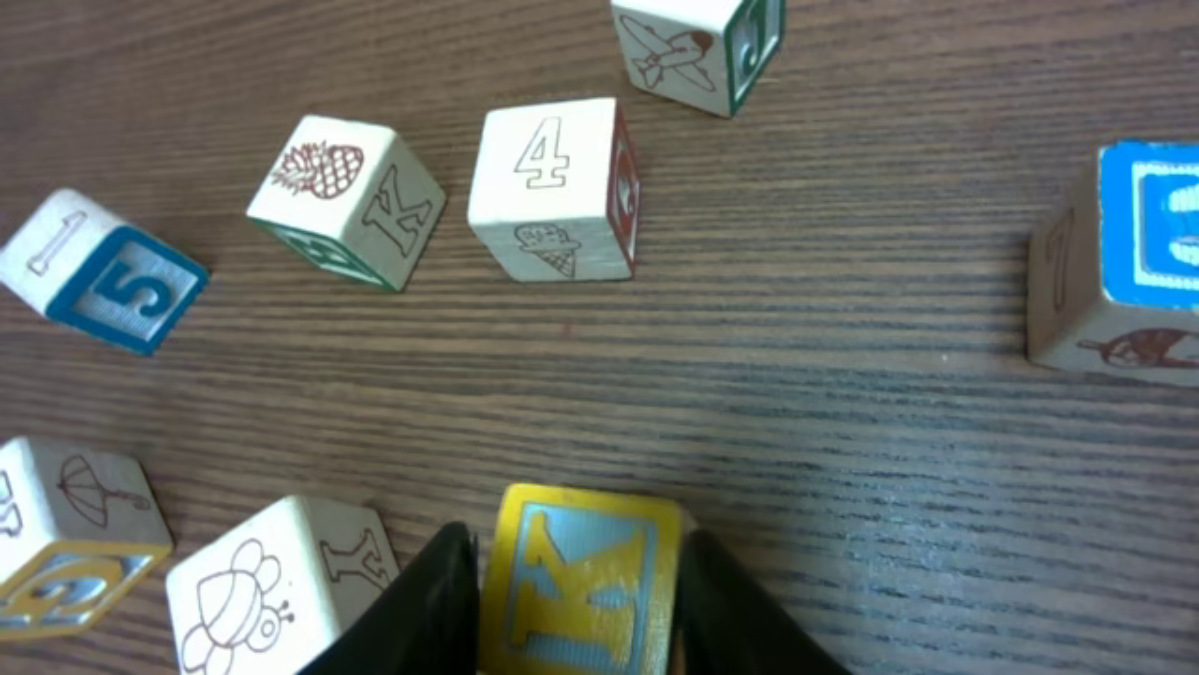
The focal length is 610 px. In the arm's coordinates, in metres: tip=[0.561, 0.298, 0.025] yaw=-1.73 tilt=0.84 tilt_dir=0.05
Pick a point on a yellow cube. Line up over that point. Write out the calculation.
Yellow cube: pixel (576, 617)
Where the gripper would land: (593, 557)
Error right in the image ≈ -0.002 m
Error up in the image ≈ -0.008 m
Image right, in the arm's axes = (cos(yaw), sin(yaw)) = (cos(-1.73), sin(-1.73)) = (-0.159, -0.987)
Image up, in the arm's axes = (-sin(yaw), cos(yaw)) = (0.987, -0.159)
Move = error right · image right + error up · image up = -0.002 · (-0.159, -0.987) + (-0.008) · (0.987, -0.159) = (-0.008, 0.003) m
Target = tip + move = (0.561, 0.298) + (-0.008, 0.003) = (0.553, 0.301) m
Distance to move = √((-0.008)² + 0.003²) = 0.009 m
Lined up before moving (within 0.02 m)? 0.009 < 0.02, so yes
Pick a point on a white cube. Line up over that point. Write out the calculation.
White cube: pixel (351, 197)
Where the gripper would land: (593, 557)
Error right in the image ≈ -0.058 m
Error up in the image ≈ 0.078 m
Image right, in the arm's axes = (cos(yaw), sin(yaw)) = (cos(-1.73), sin(-1.73)) = (-0.159, -0.987)
Image up, in the arm's axes = (-sin(yaw), cos(yaw)) = (0.987, -0.159)
Move = error right · image right + error up · image up = -0.058 · (-0.159, -0.987) + 0.078 · (0.987, -0.159) = (0.086, 0.045) m
Target = tip + move = (0.561, 0.298) + (0.086, 0.045) = (0.647, 0.343) m
Distance to move = √(0.086² + 0.045²) = 0.097 m
Lined up before moving (within 0.02 m)? 0.097 ≥ 0.02, so no
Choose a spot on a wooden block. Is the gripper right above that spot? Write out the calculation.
Wooden block: pixel (555, 194)
Where the gripper would land: (593, 557)
Error right in the image ≈ -0.008 m
Error up in the image ≈ 0.070 m
Image right, in the arm's axes = (cos(yaw), sin(yaw)) = (cos(-1.73), sin(-1.73)) = (-0.159, -0.987)
Image up, in the arm's axes = (-sin(yaw), cos(yaw)) = (0.987, -0.159)
Move = error right · image right + error up · image up = -0.008 · (-0.159, -0.987) + 0.070 · (0.987, -0.159) = (0.070, -0.003) m
Target = tip + move = (0.561, 0.298) + (0.070, -0.003) = (0.631, 0.295) m
Distance to move = √(0.070² + (-0.003)²) = 0.070 m
Lined up (within 0.02 m)? 0.070 ≥ 0.02, so no
